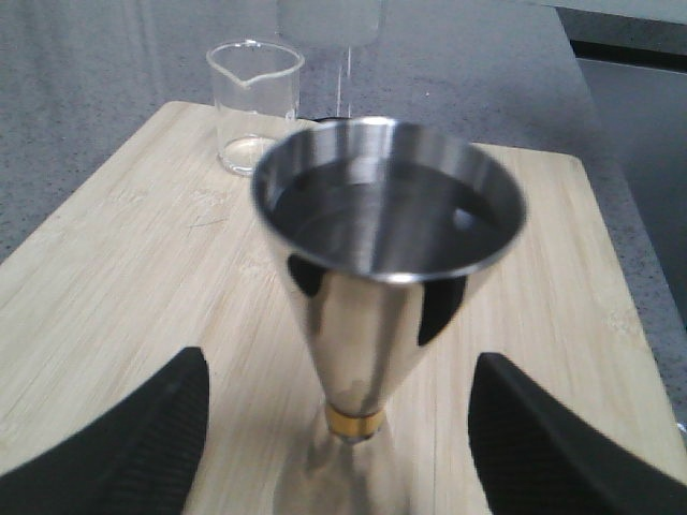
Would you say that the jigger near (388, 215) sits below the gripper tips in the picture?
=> no
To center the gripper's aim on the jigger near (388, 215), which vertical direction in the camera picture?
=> up
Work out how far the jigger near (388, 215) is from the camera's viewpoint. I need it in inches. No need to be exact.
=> 4
